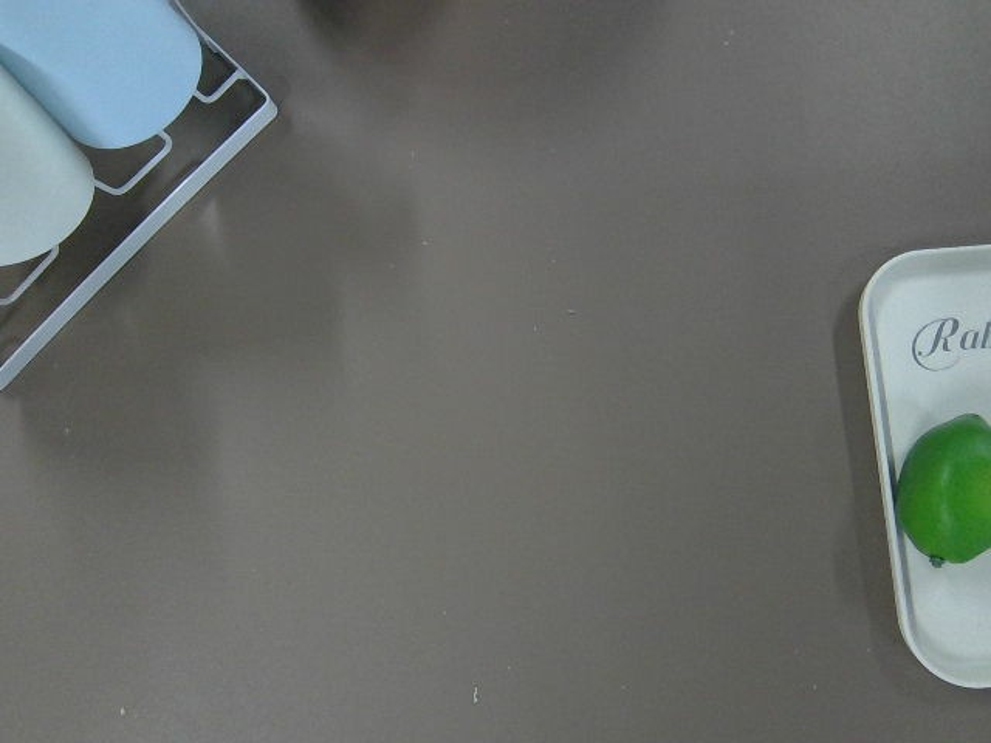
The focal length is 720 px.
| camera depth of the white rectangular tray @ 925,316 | 38.2 cm. |
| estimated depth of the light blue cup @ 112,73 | 30.0 cm. |
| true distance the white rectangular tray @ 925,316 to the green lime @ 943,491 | 10.1 cm. |
